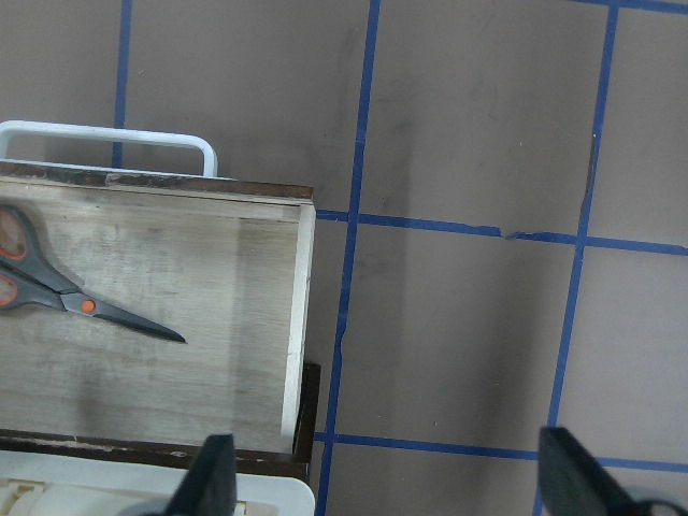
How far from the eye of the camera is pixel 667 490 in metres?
0.553

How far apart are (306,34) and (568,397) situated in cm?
46.9

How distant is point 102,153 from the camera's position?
50.6 cm

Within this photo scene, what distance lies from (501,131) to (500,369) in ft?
0.823

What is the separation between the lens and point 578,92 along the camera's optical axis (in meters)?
0.504

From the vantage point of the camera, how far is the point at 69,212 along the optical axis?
0.402 meters

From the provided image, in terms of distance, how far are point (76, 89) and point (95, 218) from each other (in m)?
0.180

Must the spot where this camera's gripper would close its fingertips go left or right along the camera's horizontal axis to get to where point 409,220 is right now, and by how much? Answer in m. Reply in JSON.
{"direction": "right", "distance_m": 0.050}

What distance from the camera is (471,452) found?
54.5cm

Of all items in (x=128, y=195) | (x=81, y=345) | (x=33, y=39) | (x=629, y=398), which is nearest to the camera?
(x=128, y=195)

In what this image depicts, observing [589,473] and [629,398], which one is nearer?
[589,473]

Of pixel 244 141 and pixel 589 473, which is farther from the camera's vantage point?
pixel 244 141

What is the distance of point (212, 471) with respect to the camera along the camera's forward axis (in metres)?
0.121

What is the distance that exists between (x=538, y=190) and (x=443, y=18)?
198mm

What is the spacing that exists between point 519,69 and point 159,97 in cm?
36.4

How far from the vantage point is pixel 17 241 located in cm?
39.7

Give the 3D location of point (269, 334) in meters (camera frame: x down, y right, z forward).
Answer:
(0.066, -0.067, 0.408)

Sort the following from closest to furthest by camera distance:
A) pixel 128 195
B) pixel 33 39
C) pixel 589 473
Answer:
pixel 589 473 < pixel 128 195 < pixel 33 39

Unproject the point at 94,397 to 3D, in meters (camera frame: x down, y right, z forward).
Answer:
(0.118, -0.212, 0.410)

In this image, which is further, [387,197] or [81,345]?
[387,197]

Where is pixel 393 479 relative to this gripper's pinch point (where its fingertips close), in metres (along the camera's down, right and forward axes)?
(0.188, 0.037, 0.387)

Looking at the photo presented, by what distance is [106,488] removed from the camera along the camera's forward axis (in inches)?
11.99

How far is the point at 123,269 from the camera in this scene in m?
0.404

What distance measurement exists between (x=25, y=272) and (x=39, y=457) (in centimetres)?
15.2

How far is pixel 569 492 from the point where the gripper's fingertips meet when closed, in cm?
5.6

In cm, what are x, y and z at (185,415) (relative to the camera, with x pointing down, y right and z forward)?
(13.4, -13.7, 41.3)

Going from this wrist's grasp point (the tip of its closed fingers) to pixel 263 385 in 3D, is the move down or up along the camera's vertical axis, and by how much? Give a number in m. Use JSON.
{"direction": "down", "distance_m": 0.048}
